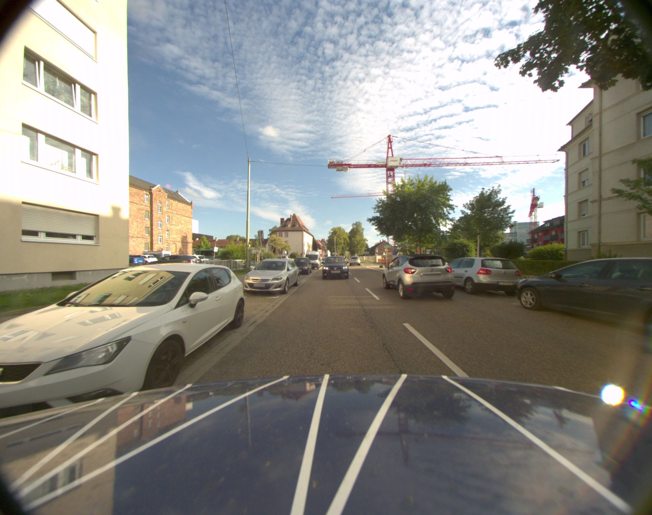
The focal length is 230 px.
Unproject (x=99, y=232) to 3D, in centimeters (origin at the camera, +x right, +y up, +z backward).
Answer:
(-1045, 127, -1050)

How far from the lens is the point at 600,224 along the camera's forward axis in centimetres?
1568

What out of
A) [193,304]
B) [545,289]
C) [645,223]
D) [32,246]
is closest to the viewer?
[193,304]

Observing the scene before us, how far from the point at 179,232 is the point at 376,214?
6008cm

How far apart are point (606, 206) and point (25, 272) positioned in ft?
100.0

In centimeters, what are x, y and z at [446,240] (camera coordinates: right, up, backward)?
(1313, 210, -2514)

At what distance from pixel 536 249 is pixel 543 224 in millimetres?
57295

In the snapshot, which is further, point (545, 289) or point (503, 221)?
point (503, 221)

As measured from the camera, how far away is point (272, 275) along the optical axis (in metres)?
9.55

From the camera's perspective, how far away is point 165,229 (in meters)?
58.5

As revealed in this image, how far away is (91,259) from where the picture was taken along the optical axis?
10161 mm

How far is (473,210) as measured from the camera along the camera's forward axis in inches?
673

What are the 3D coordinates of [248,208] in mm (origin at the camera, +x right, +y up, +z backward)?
(-7059, 4629, -20493)

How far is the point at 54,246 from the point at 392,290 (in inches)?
525

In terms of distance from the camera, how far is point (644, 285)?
4.01m

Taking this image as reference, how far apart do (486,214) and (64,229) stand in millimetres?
21962

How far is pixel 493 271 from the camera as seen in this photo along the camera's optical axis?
27.1 feet

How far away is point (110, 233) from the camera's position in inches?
433

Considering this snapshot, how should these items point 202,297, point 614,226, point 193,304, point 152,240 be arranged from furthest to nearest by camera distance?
point 152,240 > point 614,226 > point 202,297 > point 193,304

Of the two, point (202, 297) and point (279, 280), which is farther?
point (279, 280)

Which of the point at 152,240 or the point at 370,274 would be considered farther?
the point at 152,240

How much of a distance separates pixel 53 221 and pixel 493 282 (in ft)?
55.3

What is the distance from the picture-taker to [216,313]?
13.0 ft
